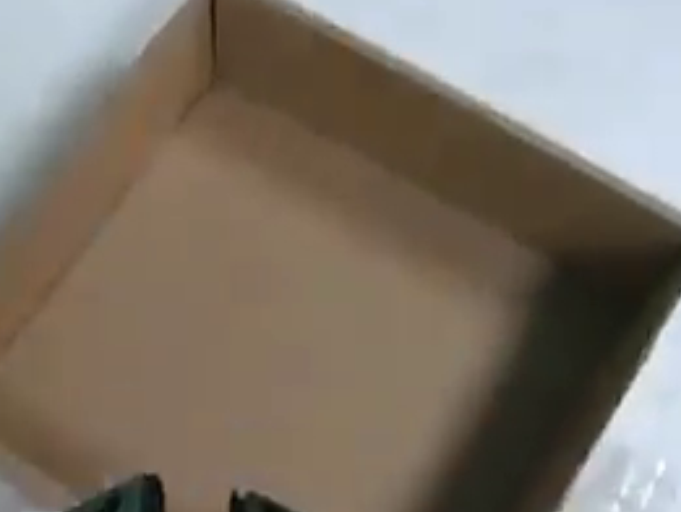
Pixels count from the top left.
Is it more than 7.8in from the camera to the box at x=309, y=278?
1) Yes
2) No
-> 1
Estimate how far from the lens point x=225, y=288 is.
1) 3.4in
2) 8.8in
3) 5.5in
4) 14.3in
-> 4
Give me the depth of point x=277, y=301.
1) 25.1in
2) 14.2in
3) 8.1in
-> 2
